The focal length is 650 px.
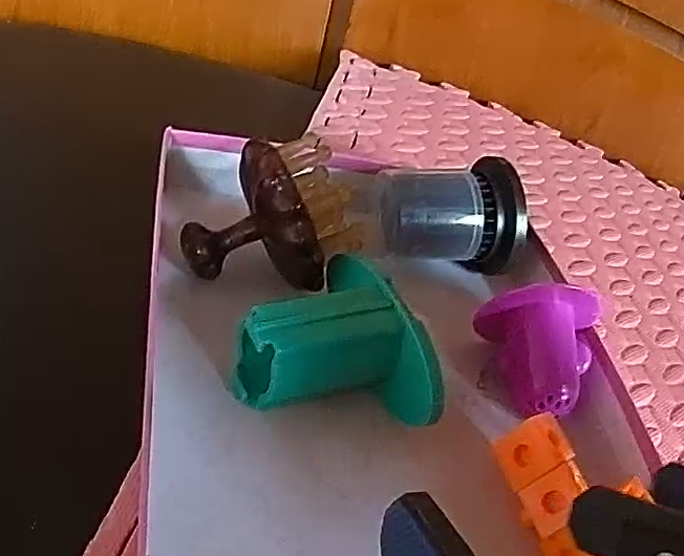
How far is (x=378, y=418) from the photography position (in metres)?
0.23

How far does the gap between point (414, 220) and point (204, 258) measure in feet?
0.32

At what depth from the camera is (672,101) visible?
53.3cm

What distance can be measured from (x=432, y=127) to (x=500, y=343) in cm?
23.4

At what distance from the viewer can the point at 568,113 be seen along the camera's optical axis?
0.56 metres

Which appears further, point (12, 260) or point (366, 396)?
point (12, 260)

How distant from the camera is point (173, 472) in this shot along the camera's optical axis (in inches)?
7.38

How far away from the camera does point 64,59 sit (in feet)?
1.62

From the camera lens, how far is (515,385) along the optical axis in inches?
10.00

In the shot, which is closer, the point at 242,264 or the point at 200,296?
the point at 200,296

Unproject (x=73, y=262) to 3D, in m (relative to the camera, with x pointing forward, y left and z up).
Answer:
(0.289, 0.127, 0.008)

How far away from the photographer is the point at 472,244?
0.982ft

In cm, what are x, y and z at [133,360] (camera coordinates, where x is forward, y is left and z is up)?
(24.8, 8.3, -3.3)

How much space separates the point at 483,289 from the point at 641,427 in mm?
110

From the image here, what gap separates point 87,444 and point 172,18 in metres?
0.47

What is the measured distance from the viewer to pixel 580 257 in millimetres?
394

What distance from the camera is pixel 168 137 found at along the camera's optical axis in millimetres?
287

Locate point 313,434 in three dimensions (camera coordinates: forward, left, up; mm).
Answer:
(217, 9, -53)

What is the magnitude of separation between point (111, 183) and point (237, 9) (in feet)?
0.92

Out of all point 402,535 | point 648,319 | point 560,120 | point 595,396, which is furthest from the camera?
point 560,120

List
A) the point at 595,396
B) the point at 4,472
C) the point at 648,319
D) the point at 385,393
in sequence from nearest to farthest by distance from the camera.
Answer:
the point at 4,472
the point at 385,393
the point at 595,396
the point at 648,319

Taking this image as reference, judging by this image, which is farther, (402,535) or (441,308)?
(441,308)

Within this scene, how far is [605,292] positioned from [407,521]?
0.31 meters
